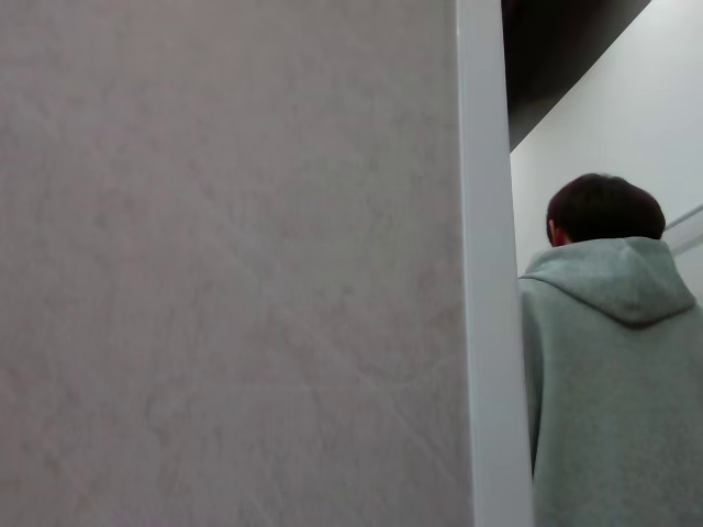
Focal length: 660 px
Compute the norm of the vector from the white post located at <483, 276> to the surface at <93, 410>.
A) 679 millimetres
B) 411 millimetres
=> B) 411 millimetres
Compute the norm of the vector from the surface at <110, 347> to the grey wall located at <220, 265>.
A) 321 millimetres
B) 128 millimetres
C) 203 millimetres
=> B) 128 millimetres
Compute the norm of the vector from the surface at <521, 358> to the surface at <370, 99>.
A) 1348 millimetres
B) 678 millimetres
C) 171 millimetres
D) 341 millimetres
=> D) 341 millimetres
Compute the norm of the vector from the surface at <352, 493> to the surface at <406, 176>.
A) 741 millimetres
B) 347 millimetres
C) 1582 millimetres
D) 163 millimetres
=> B) 347 millimetres
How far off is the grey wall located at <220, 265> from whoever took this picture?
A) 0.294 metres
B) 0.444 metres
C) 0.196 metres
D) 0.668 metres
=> D) 0.668 metres
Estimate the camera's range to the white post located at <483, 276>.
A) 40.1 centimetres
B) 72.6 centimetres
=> B) 72.6 centimetres
